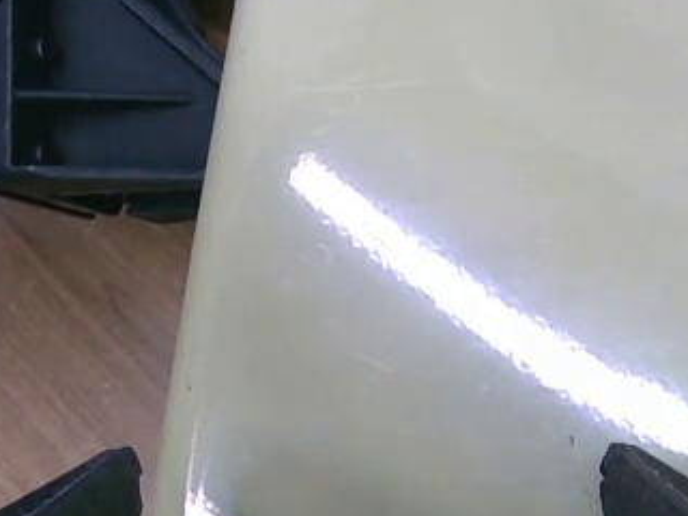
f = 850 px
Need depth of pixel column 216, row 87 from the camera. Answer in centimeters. 24
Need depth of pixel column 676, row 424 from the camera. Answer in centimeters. 14
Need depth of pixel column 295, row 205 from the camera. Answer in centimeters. 17
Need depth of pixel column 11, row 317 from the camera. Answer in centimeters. 40
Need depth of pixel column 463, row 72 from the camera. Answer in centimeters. 17
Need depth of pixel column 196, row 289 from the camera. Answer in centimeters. 18
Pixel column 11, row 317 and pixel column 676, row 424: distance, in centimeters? 33
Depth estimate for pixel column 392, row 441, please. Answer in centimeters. 16
